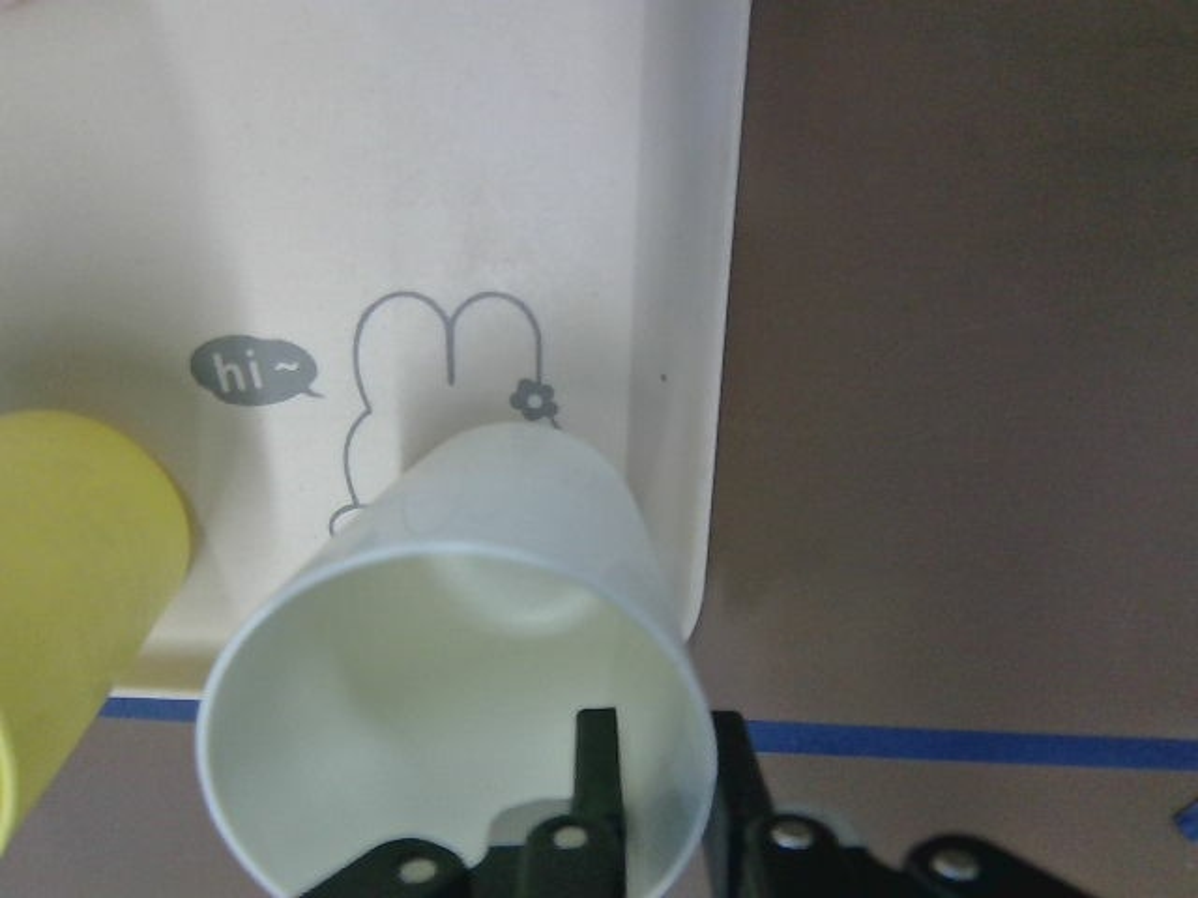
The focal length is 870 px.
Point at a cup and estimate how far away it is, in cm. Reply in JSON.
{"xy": [397, 700], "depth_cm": 18.5}
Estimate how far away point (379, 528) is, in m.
0.147
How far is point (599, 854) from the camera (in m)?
0.110
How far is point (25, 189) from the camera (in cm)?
18.3
